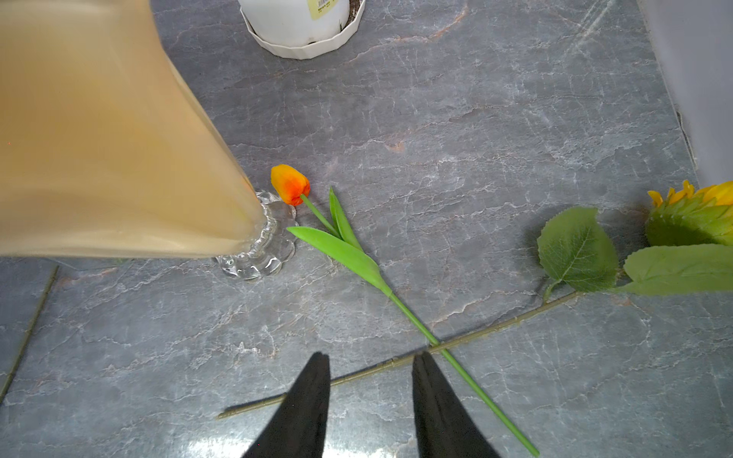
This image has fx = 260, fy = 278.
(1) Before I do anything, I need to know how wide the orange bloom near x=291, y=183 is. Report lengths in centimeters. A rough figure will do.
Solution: About 4 cm
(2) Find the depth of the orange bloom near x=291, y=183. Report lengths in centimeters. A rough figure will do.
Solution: About 25 cm
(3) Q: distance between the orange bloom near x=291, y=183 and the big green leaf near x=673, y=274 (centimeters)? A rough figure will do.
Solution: About 33 cm
